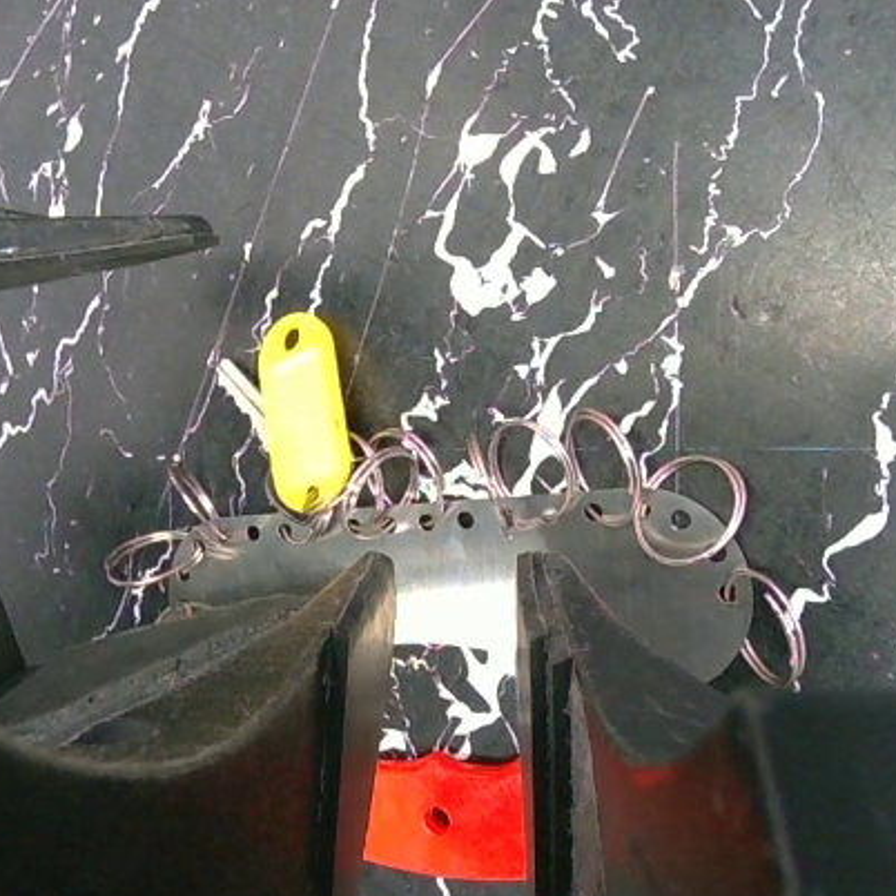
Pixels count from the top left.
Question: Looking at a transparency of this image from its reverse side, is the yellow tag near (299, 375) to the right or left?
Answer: right

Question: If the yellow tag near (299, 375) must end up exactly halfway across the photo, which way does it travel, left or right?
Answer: right

